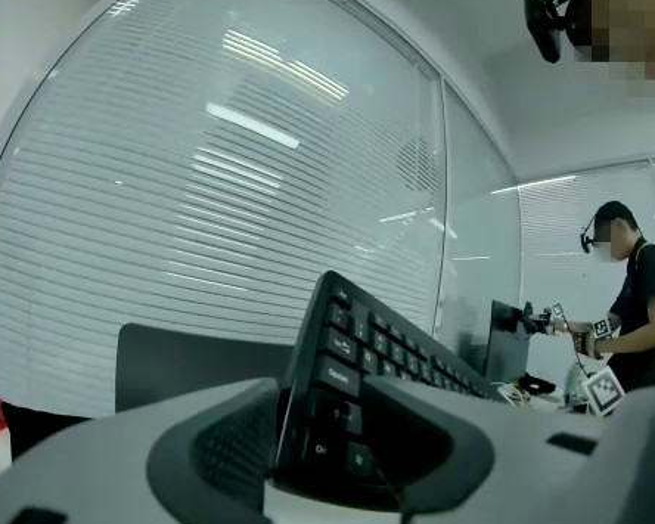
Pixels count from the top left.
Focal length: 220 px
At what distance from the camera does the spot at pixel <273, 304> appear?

Close to 42.3 centimetres.

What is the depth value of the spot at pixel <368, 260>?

Approximately 56.7 centimetres.

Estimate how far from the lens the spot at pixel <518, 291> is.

About 132.3 centimetres from the camera.

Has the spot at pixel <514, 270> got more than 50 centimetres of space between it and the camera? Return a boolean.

true

